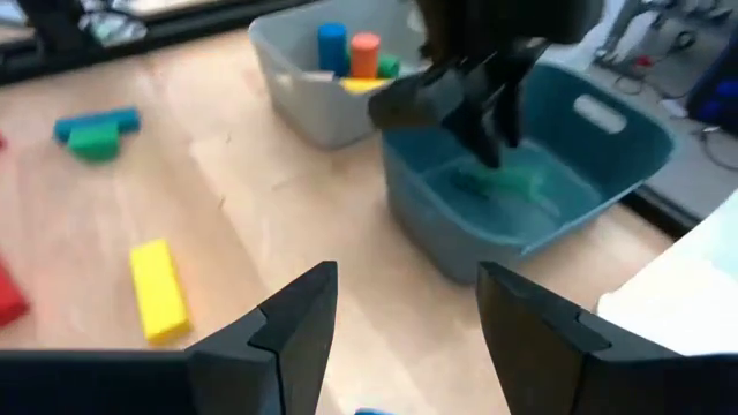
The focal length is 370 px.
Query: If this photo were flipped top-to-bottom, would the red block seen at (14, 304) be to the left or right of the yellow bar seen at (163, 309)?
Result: Left
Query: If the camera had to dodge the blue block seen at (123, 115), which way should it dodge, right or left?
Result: Right
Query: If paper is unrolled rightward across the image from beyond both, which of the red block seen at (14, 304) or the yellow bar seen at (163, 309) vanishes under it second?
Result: The yellow bar
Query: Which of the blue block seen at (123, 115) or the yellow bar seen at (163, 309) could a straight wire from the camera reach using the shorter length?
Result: The yellow bar
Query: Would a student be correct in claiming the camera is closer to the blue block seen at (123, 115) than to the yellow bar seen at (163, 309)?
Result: No
